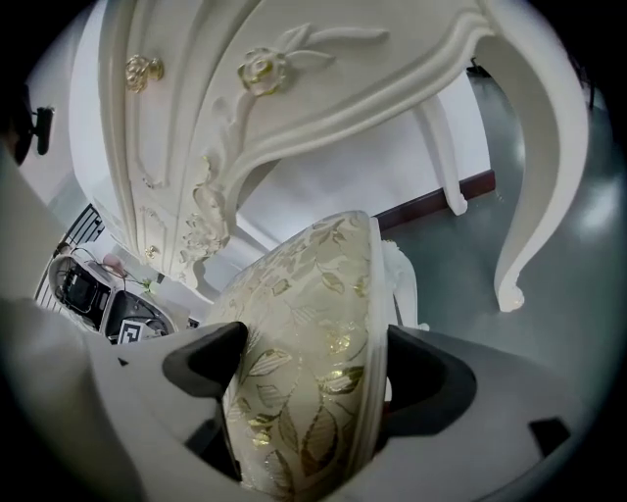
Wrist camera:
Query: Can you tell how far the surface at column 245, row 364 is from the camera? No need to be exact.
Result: around 4 inches
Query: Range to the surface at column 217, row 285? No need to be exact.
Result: around 48 inches
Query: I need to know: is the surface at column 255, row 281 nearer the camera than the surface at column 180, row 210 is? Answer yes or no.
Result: yes
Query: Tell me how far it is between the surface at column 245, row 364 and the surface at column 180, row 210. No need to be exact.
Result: around 8 inches
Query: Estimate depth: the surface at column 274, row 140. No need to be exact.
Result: around 3 inches
